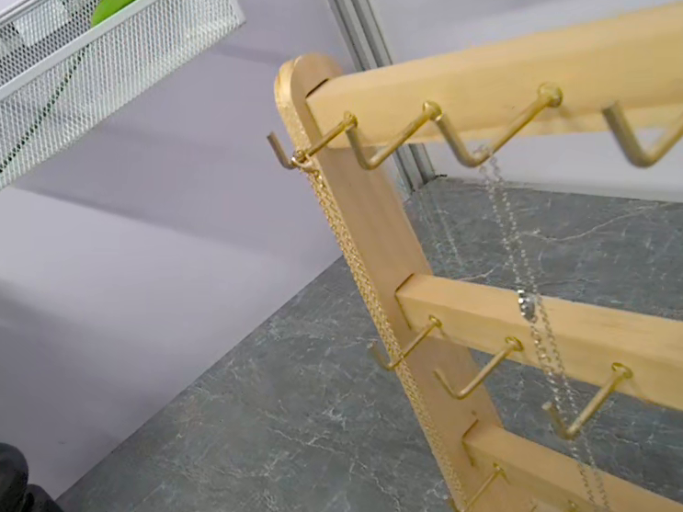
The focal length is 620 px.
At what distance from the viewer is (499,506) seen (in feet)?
1.071

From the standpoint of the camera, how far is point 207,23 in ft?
1.775

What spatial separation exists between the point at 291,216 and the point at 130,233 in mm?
206

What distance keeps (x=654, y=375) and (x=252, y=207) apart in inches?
23.21

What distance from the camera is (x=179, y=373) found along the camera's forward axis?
72.0cm

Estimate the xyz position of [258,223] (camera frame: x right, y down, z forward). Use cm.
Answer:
(-10.5, -3.5, 75.5)

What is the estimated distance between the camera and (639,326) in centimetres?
20.9

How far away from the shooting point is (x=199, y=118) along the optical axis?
69.9 cm

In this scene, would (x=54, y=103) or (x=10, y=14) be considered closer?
(x=54, y=103)

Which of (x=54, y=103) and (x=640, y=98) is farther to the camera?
(x=54, y=103)

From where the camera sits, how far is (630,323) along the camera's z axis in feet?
0.694

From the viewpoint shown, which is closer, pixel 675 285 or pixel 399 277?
pixel 399 277

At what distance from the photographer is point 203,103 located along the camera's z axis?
0.699m

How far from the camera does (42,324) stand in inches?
24.64

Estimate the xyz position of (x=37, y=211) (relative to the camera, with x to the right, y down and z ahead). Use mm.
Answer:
(-320, -43, 612)

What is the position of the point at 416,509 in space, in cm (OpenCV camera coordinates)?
(4.8, 16.0, 41.7)

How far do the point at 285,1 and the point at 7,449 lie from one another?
0.545 meters

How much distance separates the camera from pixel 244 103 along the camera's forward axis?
72.7cm

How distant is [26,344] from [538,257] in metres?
0.520

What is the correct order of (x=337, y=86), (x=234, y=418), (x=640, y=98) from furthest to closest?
(x=234, y=418)
(x=337, y=86)
(x=640, y=98)

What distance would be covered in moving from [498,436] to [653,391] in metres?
0.106

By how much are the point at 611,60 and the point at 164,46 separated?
0.439 metres

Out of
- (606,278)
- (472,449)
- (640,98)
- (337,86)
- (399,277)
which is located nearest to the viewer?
(640,98)
